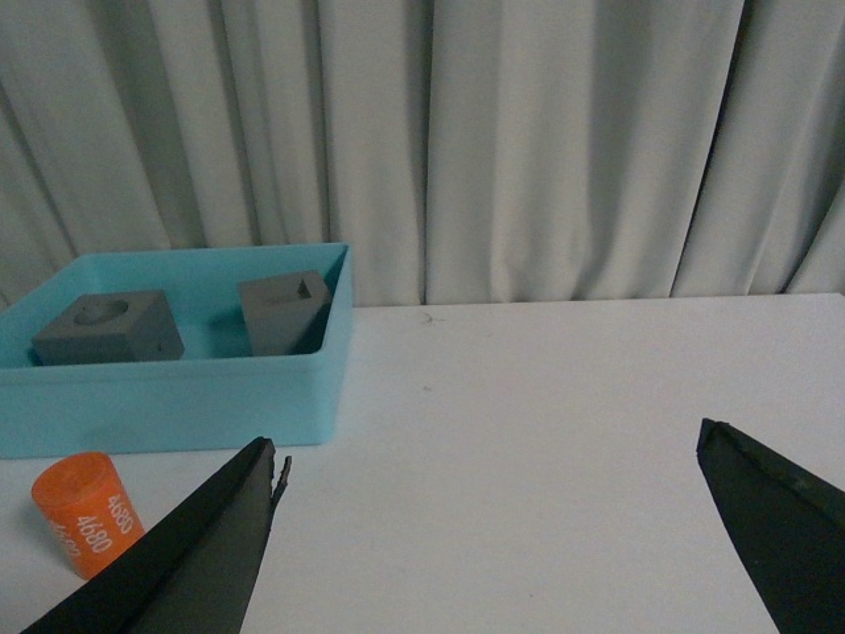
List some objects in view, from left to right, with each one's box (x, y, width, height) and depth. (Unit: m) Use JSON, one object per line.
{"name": "gray curtain", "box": [0, 0, 845, 306], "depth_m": 0.570}
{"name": "orange cylinder", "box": [32, 452, 112, 128], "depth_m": 0.329}
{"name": "dark gray block", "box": [32, 291, 152, 74], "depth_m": 0.497}
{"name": "dark gray block", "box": [238, 271, 93, 84], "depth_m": 0.517}

